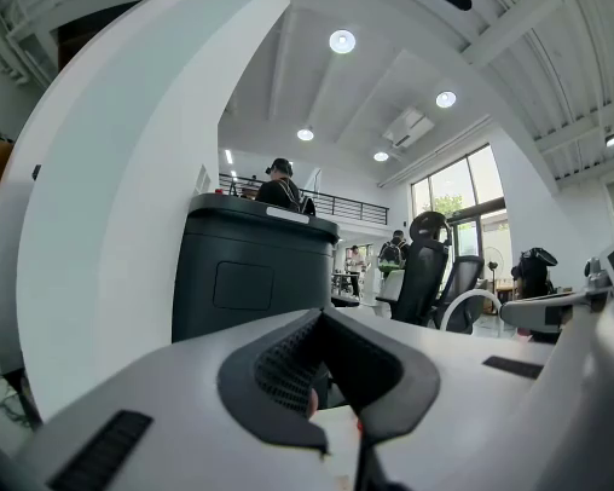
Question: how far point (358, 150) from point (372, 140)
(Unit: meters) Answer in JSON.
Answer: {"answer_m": 0.77}

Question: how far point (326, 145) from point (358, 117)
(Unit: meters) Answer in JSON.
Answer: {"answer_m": 1.57}

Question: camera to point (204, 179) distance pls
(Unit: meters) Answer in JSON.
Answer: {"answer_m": 2.06}

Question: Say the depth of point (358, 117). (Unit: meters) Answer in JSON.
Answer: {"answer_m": 4.71}

